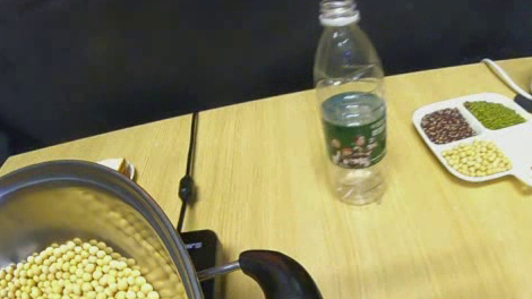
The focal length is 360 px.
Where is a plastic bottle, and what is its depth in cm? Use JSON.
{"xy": [349, 66], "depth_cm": 25.9}
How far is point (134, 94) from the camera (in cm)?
61.4
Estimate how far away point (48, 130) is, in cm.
63.6
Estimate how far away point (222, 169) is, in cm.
46.4
